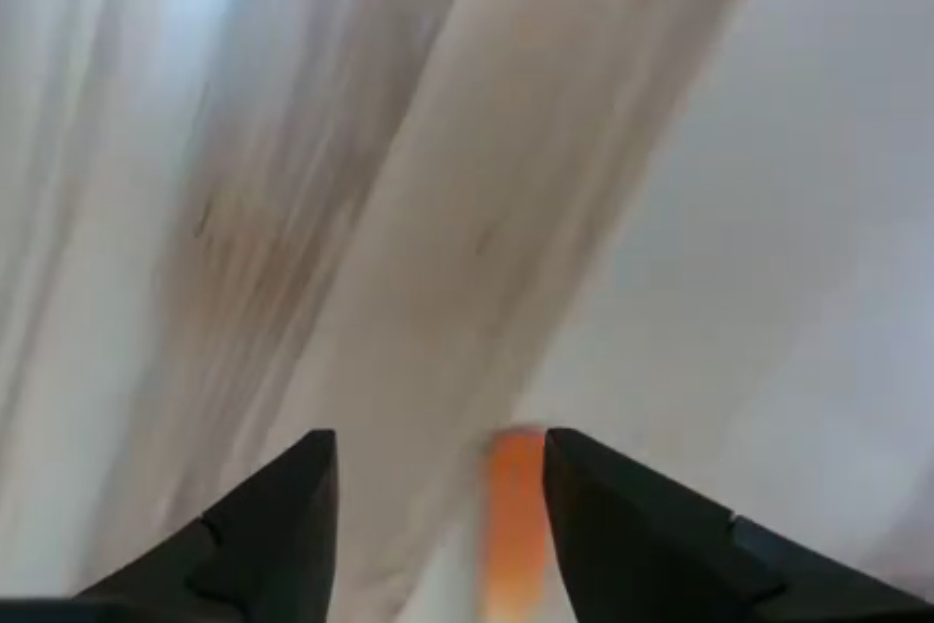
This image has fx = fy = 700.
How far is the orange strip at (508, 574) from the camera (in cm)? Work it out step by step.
True size ≈ 1.5 cm
Endpoints: (480, 573), (543, 577)
Size in pixels = √((543 - 480)² + (577 - 573)²) = 63 px
Distance from the camera = focal length · true size / size in pixels = 700 · 1.5 / 63 = 16.7 cm
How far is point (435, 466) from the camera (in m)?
0.152
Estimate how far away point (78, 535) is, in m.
0.157
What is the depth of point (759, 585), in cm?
6.0
